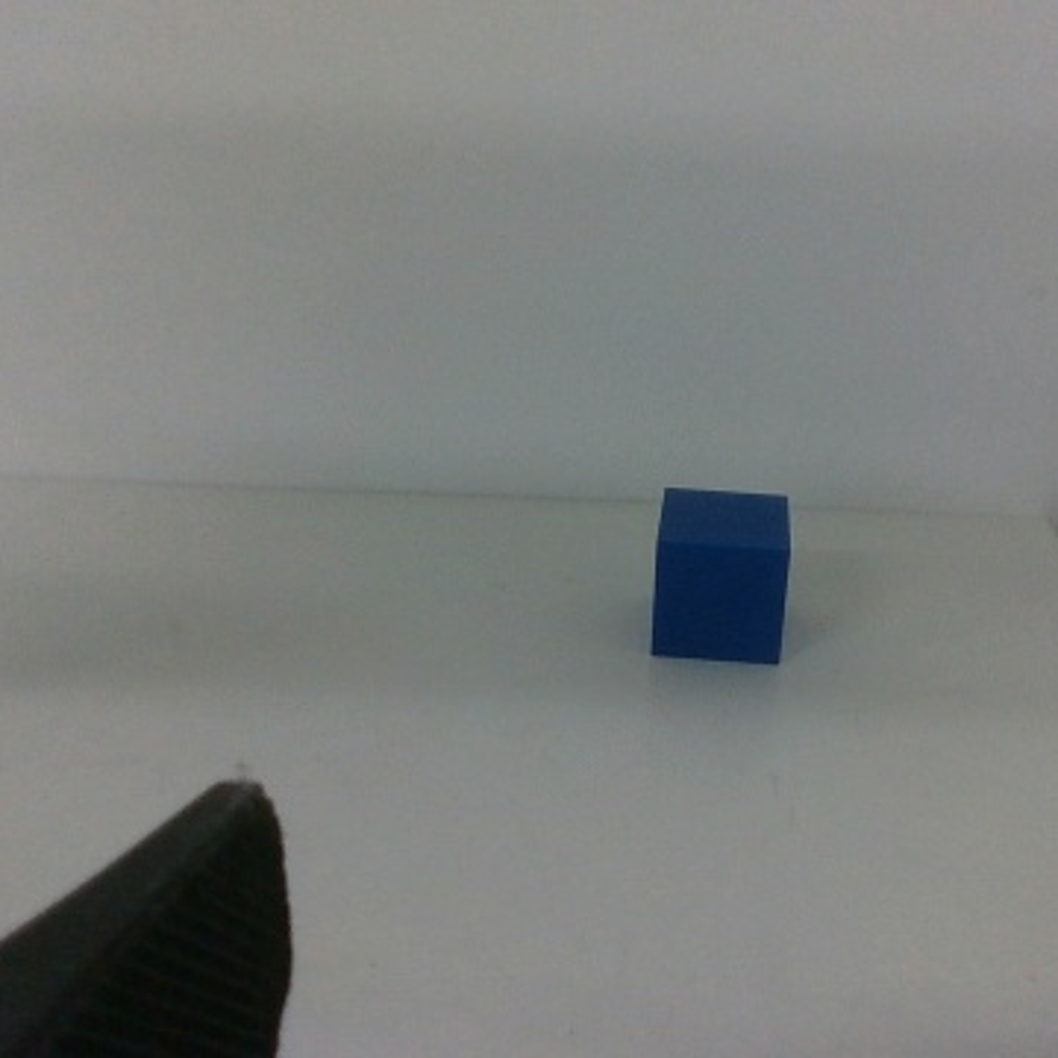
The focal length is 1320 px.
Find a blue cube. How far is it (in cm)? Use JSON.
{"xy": [718, 574], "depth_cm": 49.8}
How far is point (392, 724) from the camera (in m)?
0.471
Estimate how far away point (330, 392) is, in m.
0.635
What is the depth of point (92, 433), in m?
0.645
